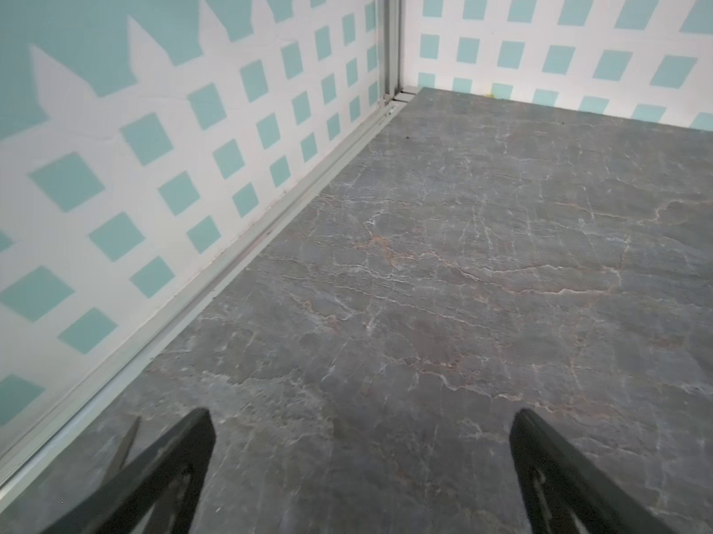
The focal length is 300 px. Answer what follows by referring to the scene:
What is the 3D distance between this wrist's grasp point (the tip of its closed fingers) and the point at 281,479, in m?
0.098

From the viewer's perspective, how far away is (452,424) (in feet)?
0.565

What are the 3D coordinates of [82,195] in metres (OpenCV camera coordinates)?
(-0.194, -0.048, 0.213)

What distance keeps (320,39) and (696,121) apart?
46.4 centimetres

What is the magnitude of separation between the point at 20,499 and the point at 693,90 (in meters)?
0.674

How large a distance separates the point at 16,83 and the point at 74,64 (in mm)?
32

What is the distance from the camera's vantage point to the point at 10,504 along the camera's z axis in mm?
167

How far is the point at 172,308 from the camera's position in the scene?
0.953 feet

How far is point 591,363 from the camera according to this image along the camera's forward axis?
7.31 inches

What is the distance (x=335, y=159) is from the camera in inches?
16.82

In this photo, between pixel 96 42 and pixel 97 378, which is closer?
pixel 96 42

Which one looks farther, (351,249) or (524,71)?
(524,71)

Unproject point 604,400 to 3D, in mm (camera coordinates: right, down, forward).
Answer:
(143, 72, 173)

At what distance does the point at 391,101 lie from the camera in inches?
18.81

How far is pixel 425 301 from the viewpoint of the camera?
22.3 cm

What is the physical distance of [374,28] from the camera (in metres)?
0.434

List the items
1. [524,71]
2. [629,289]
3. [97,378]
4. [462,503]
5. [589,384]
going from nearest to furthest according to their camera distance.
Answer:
[462,503]
[589,384]
[629,289]
[97,378]
[524,71]

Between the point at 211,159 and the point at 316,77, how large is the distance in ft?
0.575

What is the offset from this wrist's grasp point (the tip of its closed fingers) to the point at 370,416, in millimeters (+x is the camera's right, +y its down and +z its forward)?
(8, 34, 83)

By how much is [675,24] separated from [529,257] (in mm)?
324

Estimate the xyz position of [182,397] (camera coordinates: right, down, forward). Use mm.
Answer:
(-111, 78, 195)

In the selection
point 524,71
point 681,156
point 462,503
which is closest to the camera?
point 462,503

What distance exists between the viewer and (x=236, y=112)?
293 mm

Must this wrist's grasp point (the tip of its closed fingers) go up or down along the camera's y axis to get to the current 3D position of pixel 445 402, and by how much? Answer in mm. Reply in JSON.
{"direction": "down", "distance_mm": 27}

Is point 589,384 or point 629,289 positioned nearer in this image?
point 589,384

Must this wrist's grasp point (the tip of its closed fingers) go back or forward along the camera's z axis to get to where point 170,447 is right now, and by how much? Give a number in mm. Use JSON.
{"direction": "back", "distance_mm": 18}

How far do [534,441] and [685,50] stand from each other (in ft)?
1.566
